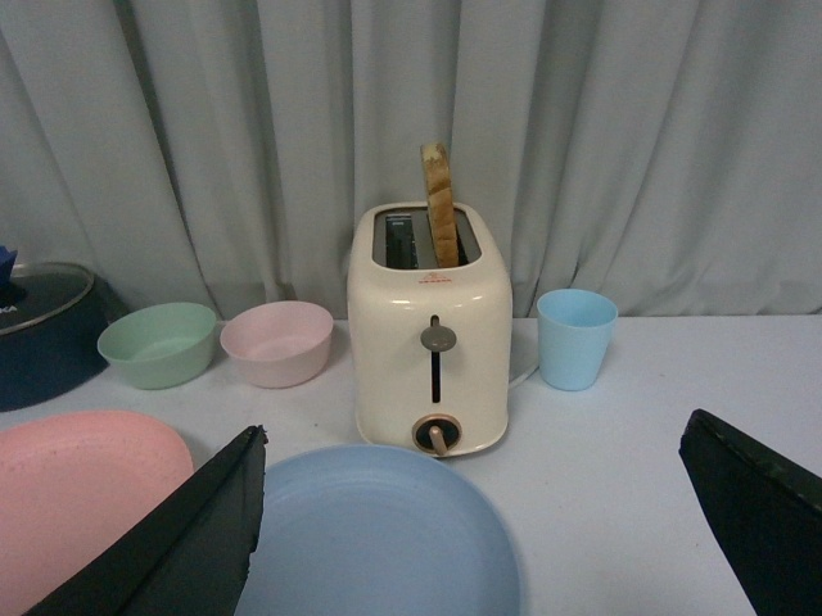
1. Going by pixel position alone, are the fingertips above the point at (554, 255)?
No
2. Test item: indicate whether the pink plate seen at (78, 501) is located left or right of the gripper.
left
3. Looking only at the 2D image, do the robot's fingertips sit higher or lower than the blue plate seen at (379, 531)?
Higher
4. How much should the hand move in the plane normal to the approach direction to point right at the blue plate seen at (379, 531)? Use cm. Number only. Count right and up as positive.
(-3.2, -25.5)
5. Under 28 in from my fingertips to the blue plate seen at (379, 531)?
Yes
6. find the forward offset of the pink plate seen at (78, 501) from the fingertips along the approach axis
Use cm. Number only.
19.7
